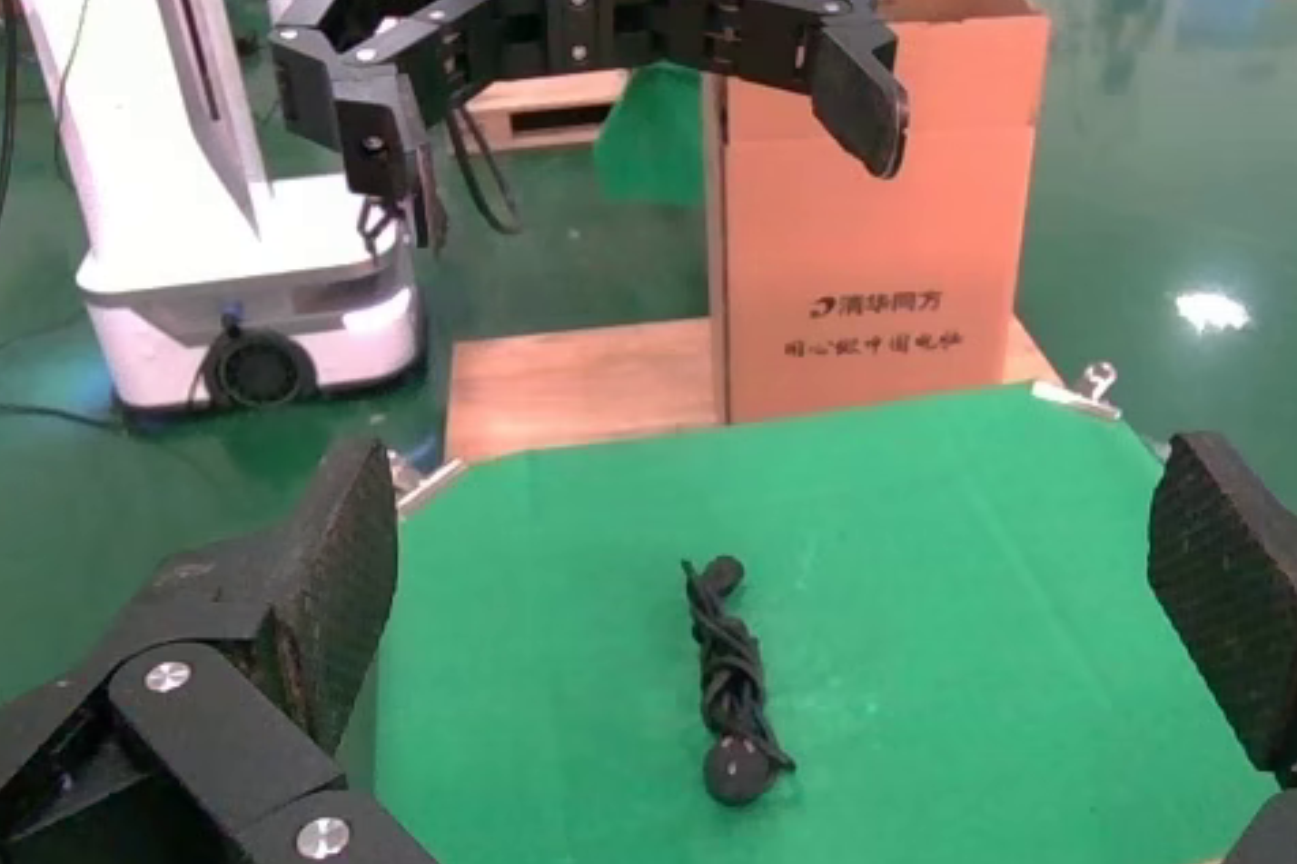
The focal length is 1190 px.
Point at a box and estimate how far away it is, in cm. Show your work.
Position in the image: (862, 265)
Opposite edges: (709, 194), (1025, 183)
Size in pixels = sqrt((1025 - 709)**2 + (194 - 183)**2) = 316 px
Actual size ~ 33.8 cm
Distance = focal length * actual size / size in pixels = 1190 * 33.8 / 316 = 127.3 cm
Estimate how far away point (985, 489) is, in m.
0.887
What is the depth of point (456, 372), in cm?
192.7
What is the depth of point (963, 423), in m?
0.958
